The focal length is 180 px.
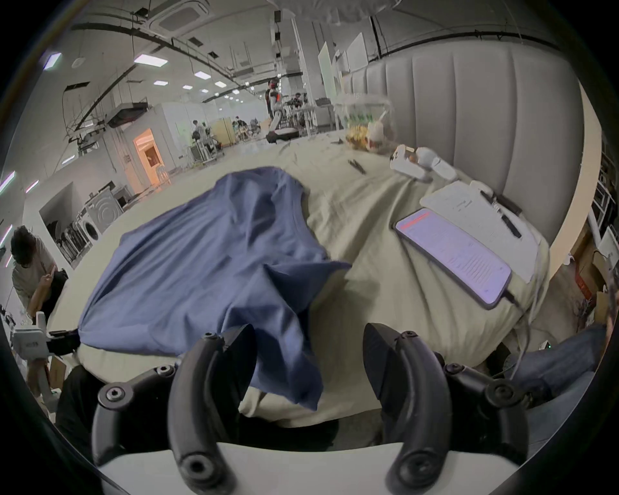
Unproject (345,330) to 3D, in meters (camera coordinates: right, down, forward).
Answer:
(0.031, 0.071, 0.146)

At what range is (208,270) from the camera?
0.23 metres

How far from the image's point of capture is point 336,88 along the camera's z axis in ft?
8.76

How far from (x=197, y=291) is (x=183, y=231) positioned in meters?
0.22

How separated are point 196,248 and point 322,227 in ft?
0.74

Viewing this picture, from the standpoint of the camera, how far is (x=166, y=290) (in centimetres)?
21.8

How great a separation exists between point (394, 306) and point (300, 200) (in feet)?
0.77

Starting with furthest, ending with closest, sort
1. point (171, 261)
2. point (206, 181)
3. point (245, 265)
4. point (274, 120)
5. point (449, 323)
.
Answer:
point (274, 120) → point (206, 181) → point (171, 261) → point (245, 265) → point (449, 323)

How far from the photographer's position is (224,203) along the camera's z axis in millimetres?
378

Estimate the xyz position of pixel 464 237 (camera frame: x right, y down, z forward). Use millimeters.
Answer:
(204, -13, 184)

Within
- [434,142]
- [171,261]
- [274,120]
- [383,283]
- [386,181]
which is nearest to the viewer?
[383,283]

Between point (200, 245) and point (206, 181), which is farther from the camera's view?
point (206, 181)

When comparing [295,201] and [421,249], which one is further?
[295,201]

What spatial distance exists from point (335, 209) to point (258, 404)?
0.27 m

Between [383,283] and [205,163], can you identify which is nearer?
[383,283]

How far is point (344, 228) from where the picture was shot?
246 millimetres

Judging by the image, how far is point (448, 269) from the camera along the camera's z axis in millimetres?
161

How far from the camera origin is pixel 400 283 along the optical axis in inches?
6.59

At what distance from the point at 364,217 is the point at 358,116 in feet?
1.25

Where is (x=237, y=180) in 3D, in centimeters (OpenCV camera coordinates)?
(-17.2, -16.0, 39.6)

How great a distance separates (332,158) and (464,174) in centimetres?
37.2

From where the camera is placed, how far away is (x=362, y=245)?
218 millimetres

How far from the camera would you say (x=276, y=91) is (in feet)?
9.39
